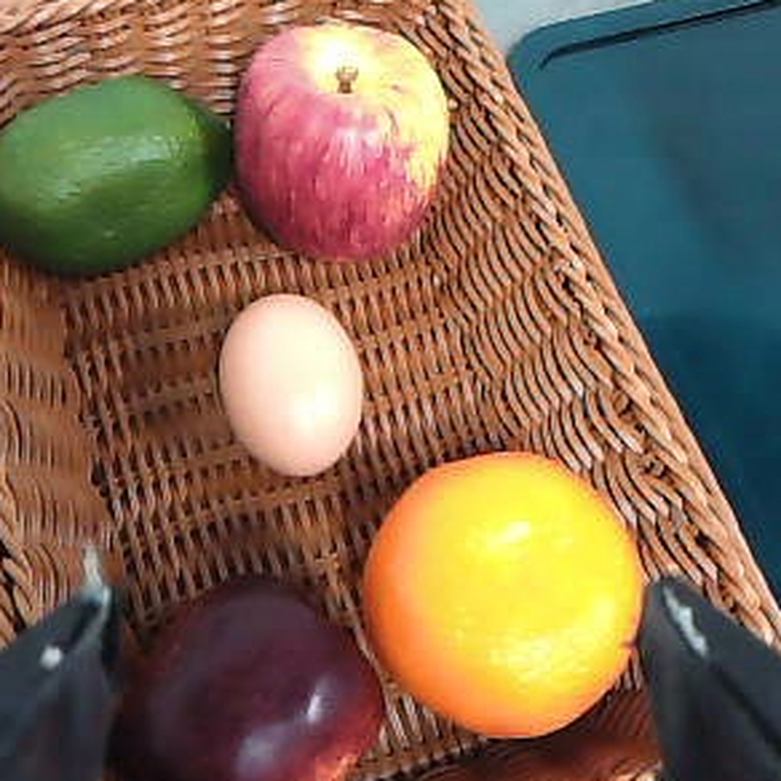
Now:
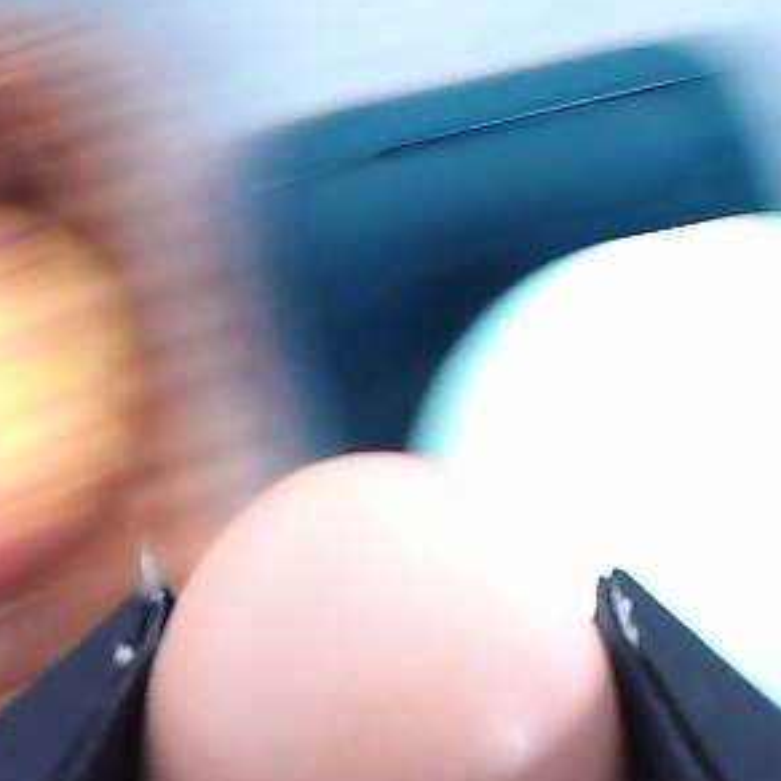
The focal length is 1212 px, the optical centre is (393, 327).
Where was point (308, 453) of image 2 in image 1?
[583, 210]
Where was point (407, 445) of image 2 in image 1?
[647, 209]
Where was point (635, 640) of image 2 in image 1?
on the gripper
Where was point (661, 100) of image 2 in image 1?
out of view
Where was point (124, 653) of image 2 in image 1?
on the gripper
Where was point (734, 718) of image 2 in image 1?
on the gripper
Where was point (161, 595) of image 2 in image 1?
on the gripper
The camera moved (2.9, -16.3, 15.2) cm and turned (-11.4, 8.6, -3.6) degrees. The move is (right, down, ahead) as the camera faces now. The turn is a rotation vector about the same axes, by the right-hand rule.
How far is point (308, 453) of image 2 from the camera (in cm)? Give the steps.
In image 1: (583, 210)
Lens distortion: small
Without the rotation = (583, 210) rotated by (11.4, -8.6, 3.6) degrees = (418, -32)
Parallax in y = -32 - 453 = -485 px
Pixels from centre = -32 - 327 = -359 px
Depth = (focal length × move down - pixels from centre × move ahead) / parallax = (1212 × (-16.3) - (-359) × 15.2) / (-485) = (-19755.6 - (-5456.8)) / (-485) = -14298.8 / (-485) = 29.5 cm
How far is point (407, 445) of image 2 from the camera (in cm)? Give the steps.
In image 1: (647, 209)
Lens distortion: small
Without the rotation = (647, 209) rotated by (11.4, -8.6, 3.6) degrees = (482, -27)
Parallax in y = -27 - 445 = -472 px
Pixels from centre = -27 - 327 = -354 px
Depth = (focal length × move down - pixels from centre × move ahead) / parallax = (1212 × (-16.3) - (-354) × 15.2) / (-472) = (-19755.6 - (-5380.8)) / (-472) = -14374.8 / (-472) = 30.5 cm
